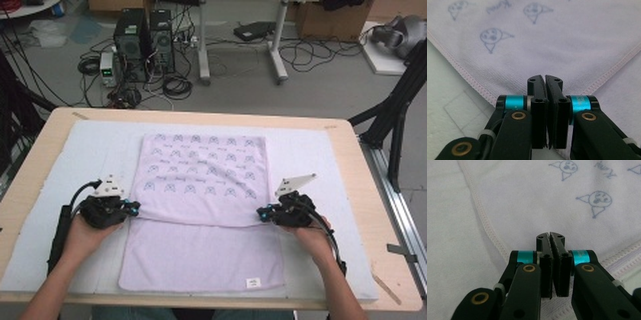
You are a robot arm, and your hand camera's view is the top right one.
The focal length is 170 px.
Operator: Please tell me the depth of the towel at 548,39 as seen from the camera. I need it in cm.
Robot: The towel at 548,39 sits about 15.2 centimetres away.
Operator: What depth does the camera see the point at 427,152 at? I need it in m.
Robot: About 0.108 metres.
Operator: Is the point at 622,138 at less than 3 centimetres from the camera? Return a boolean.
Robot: False
